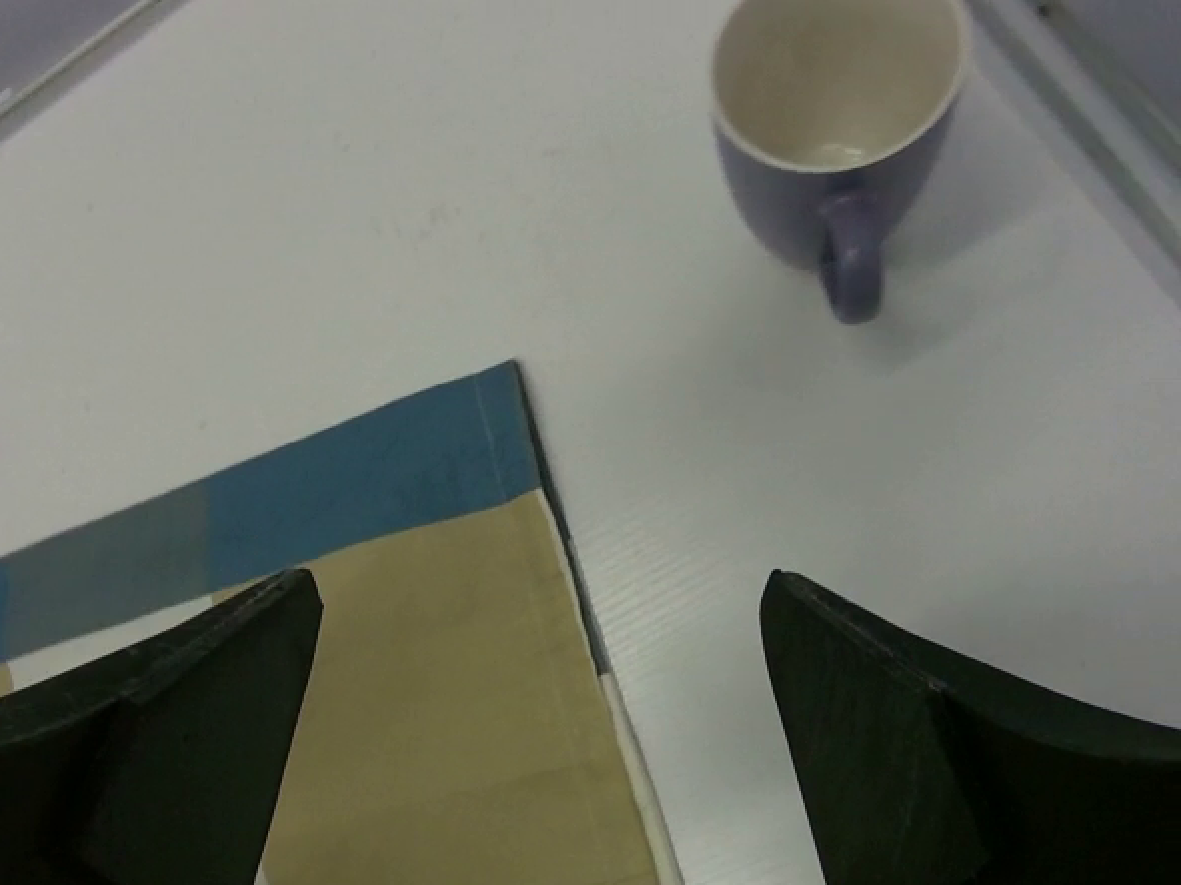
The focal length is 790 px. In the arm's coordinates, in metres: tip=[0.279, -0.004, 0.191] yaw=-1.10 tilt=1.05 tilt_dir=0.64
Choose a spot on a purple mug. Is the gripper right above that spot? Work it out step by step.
Purple mug: pixel (840, 102)
Going straight down, the gripper lands at: (674, 602)
Gap right in the picture ≈ 0.077 m
Gap up in the picture ≈ 0.192 m
Picture right, in the arm's axes = (cos(yaw), sin(yaw)) = (cos(-1.10), sin(-1.10)) = (0.454, -0.891)
Picture up, in the arm's axes = (-sin(yaw), cos(yaw)) = (0.891, 0.454)
Move = gap right * picture right + gap up * picture up = 0.077 * (0.454, -0.891) + 0.192 * (0.891, 0.454) = (0.206, 0.019) m
New position = tip + move = (0.279, -0.004) + (0.206, 0.019) = (0.485, 0.015) m
Length of the move = sqrt(0.206^2 + 0.019^2) = 0.207 m
Lined up (within 0.02 m)? 0.207 >= 0.02, so no
